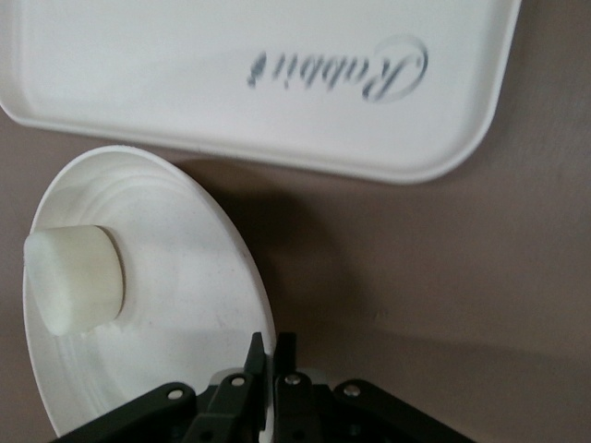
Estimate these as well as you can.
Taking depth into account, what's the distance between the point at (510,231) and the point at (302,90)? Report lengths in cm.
11.5 cm
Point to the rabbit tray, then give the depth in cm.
(278,83), 17.8 cm
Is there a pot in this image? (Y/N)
N
